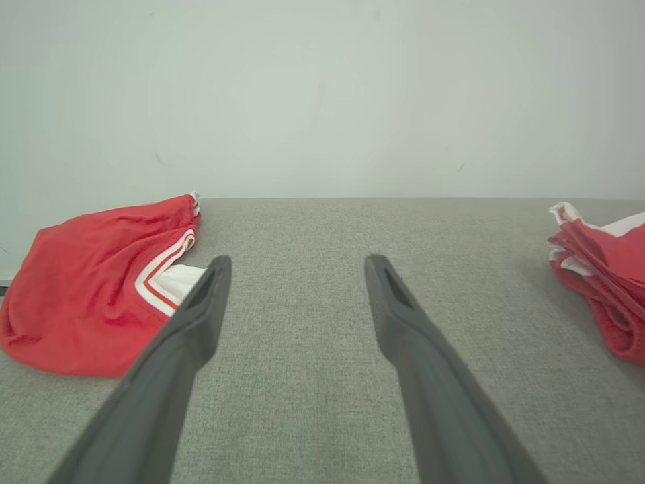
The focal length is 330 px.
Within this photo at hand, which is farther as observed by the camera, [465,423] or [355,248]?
[355,248]

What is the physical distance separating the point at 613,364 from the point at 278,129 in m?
0.56

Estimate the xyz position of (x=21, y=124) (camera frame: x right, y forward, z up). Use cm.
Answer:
(-60.4, 60.3, 24.0)

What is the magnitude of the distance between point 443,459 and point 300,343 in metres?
0.19

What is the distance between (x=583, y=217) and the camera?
436 mm

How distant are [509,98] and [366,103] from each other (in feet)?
0.82

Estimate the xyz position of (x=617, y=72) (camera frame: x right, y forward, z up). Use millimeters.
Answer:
(509, 594, 292)

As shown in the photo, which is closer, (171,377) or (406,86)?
(171,377)

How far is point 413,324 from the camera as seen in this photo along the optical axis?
0.281 ft

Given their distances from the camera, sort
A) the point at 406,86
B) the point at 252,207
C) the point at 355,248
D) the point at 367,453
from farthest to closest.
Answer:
the point at 406,86 > the point at 252,207 > the point at 355,248 > the point at 367,453

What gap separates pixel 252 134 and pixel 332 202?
25.1 cm

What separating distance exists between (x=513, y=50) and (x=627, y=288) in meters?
0.50

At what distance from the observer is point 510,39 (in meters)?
0.57

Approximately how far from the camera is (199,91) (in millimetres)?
588

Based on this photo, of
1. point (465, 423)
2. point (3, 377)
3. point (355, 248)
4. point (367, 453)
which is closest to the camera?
point (465, 423)

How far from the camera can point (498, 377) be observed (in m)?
0.22

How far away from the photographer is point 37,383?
0.693 ft

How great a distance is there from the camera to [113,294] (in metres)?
0.25

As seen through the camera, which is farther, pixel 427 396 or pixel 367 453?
pixel 367 453

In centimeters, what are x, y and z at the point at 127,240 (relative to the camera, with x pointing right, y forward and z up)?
(-19.2, 30.9, 0.1)

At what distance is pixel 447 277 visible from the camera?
1.011ft

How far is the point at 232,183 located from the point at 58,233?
39.0 cm

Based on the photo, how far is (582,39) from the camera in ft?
1.87
